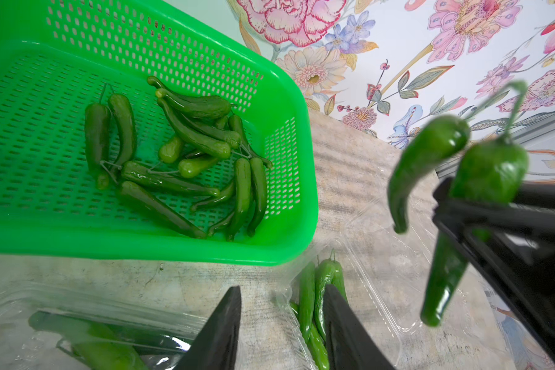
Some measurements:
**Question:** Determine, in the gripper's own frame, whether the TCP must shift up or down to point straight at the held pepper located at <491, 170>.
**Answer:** up

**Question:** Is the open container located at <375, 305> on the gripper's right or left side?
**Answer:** right

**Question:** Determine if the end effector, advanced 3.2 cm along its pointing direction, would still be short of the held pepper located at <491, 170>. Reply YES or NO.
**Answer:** NO

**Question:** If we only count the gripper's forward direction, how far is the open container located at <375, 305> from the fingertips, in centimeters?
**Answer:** 16.4

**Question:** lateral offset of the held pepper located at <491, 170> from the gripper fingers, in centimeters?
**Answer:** right 8.3

